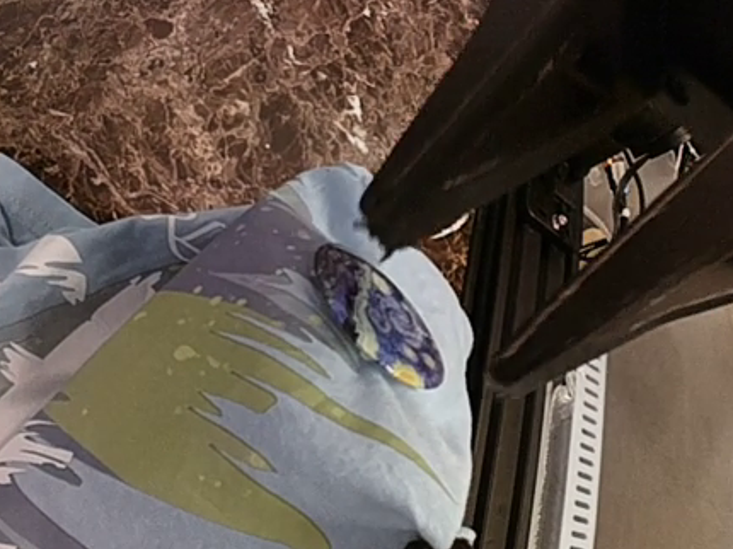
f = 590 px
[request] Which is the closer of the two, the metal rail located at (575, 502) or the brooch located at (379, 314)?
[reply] the brooch
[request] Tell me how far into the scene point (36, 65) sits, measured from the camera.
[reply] 9.8 inches
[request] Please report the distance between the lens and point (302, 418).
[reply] 4.2 inches
